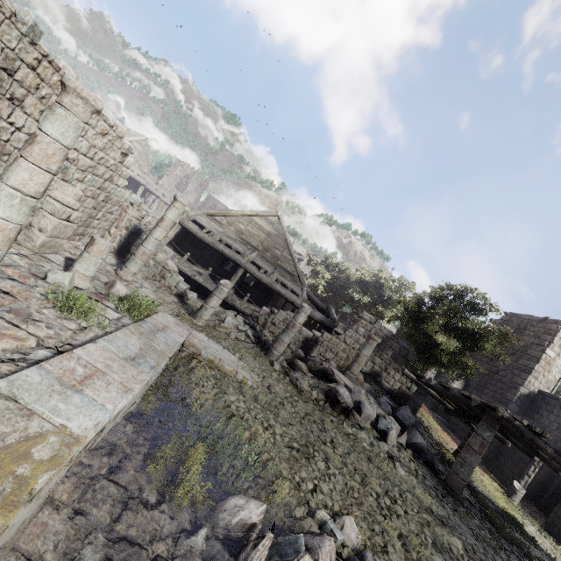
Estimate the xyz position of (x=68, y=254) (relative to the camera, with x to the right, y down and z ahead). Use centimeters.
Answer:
(-749, -92, 993)

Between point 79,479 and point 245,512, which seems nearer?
point 79,479

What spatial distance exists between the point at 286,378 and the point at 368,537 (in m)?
5.46

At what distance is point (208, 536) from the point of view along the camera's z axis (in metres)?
3.91

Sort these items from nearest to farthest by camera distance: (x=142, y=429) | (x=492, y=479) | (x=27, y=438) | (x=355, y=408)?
1. (x=27, y=438)
2. (x=142, y=429)
3. (x=355, y=408)
4. (x=492, y=479)

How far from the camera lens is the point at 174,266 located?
47.2 feet

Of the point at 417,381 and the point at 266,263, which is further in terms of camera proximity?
the point at 266,263

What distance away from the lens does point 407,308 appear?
17672mm

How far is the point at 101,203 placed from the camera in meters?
11.3

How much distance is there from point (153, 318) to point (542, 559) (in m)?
15.6

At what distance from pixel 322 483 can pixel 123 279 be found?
9905 mm

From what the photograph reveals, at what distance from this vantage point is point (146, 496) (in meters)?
3.89

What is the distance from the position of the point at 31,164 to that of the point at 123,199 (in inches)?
352

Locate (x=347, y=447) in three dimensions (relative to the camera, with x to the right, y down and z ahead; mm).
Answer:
(2004, 4990, 8383)

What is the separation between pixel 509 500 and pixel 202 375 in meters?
16.8

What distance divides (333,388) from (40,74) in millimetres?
12102

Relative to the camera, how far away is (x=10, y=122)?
6.36 m

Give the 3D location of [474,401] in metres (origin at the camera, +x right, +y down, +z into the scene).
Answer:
(6.98, 4.33, 10.09)

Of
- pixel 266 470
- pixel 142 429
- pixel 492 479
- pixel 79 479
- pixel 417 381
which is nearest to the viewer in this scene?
pixel 79 479

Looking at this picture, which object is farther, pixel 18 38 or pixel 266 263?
pixel 266 263

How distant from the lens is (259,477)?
223 inches

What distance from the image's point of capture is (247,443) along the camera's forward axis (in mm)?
6355

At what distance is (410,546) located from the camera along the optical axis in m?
5.99
